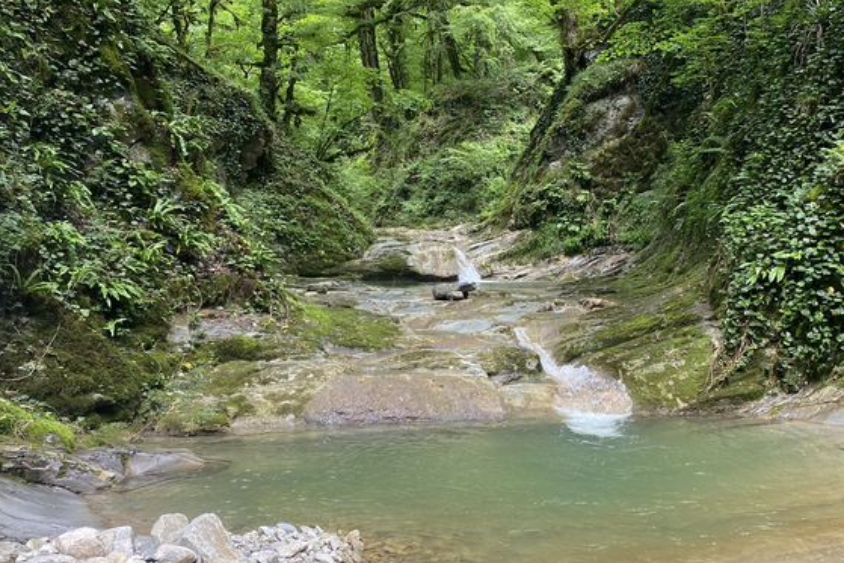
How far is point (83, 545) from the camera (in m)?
3.76
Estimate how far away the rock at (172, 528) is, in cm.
424.6
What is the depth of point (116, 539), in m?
3.86
